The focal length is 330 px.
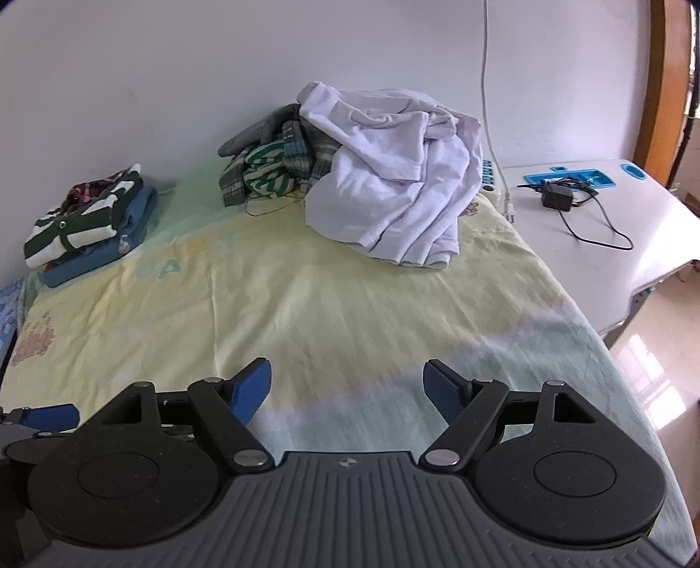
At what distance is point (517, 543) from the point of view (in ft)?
0.111

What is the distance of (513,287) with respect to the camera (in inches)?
10.51

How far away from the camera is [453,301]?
0.269 meters

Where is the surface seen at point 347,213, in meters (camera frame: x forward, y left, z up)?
(0.349, 0.004, 0.079)

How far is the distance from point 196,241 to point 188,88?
0.317 metres

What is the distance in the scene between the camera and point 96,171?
49.6cm

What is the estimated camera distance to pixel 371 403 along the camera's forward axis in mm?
215

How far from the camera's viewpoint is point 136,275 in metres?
0.380

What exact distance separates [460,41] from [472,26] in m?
0.047

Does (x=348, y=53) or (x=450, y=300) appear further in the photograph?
(x=348, y=53)

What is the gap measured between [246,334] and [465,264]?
21.4 cm

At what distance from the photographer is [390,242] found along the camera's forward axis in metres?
0.316

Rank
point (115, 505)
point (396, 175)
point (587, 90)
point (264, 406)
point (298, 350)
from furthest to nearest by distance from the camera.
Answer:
point (587, 90), point (396, 175), point (298, 350), point (264, 406), point (115, 505)

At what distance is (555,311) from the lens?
239mm

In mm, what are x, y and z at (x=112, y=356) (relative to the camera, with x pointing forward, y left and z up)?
(281, 263, -77)

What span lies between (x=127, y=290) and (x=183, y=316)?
5.35 inches

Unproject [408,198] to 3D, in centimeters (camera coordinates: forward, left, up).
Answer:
(34.2, -6.2, 9.6)

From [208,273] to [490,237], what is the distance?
1.035ft

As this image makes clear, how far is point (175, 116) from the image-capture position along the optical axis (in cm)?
48.8

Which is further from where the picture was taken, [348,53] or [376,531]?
[348,53]

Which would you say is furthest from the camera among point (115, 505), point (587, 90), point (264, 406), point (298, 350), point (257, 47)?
point (587, 90)

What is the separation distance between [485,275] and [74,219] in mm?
562

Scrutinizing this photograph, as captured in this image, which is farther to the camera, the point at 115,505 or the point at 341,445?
the point at 341,445
